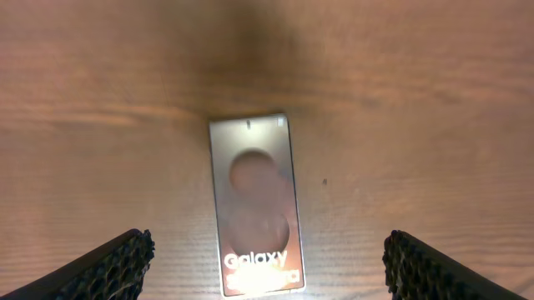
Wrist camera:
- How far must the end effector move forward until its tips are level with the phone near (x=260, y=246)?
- 0.116 metres
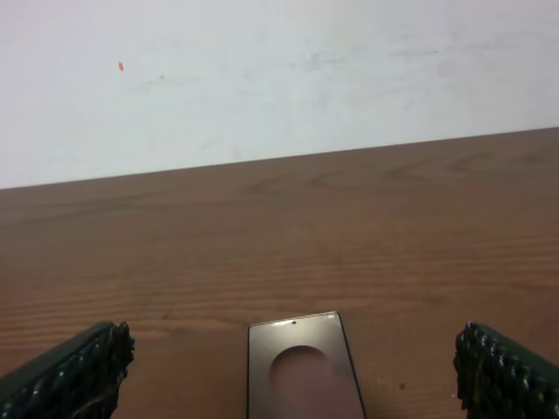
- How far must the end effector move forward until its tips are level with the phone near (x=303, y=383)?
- 0.115 metres
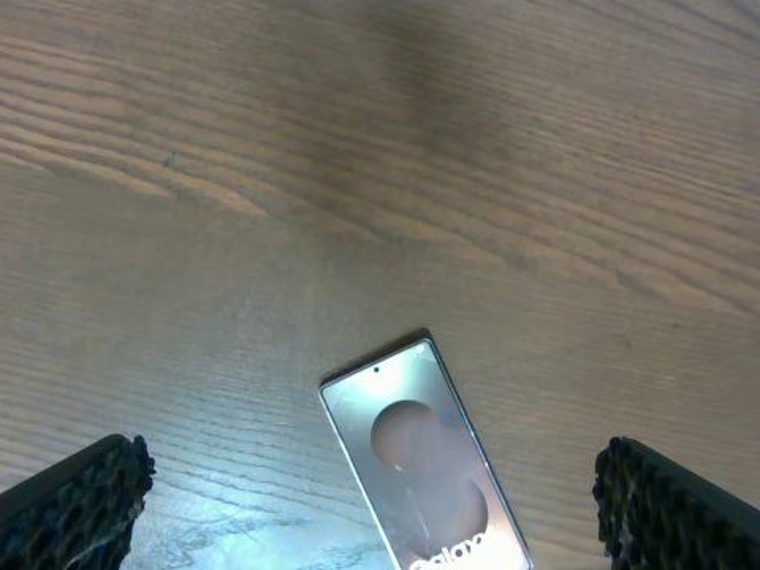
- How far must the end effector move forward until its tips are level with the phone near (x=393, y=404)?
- 0.191 metres
